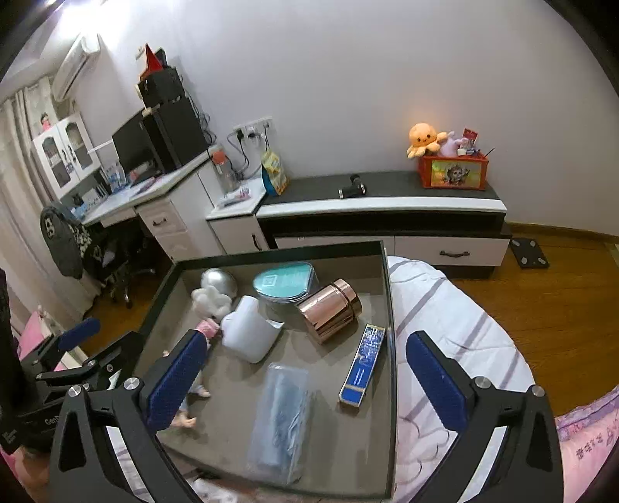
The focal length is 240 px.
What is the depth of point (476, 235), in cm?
84.7
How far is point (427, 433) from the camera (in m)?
0.14
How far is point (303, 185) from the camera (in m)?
1.23
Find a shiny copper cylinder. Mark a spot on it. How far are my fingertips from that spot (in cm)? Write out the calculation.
Where the fingertips would meet: pixel (306, 331), depth ≈ 12.9 cm
Shiny copper cylinder: pixel (332, 308), depth ≈ 21.5 cm
Ahead = object depth - fingertip depth = 21.5 - 12.9 = 8.6 cm
Right of the fingertips ≈ 2.4 cm
Down from the fingertips ≈ 0.3 cm
Distance = sqrt(ahead^2 + right^2 + down^2) = sqrt(8.6^2 + 2.4^2 + 0.3^2) = 8.9 cm
